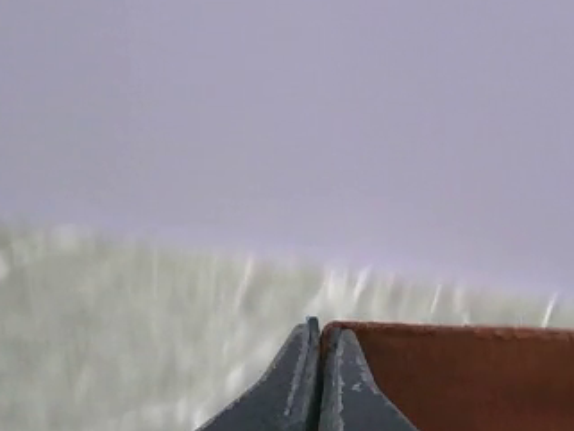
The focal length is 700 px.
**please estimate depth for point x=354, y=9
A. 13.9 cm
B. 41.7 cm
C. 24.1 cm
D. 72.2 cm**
B

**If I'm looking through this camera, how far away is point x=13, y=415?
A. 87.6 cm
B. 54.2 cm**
B

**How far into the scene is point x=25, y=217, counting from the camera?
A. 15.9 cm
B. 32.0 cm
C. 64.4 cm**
C

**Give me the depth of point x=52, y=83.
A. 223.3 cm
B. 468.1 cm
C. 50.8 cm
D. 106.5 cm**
C

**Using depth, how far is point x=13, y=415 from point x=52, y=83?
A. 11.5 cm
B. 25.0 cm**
B

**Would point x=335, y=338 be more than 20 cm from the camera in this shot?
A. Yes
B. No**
B

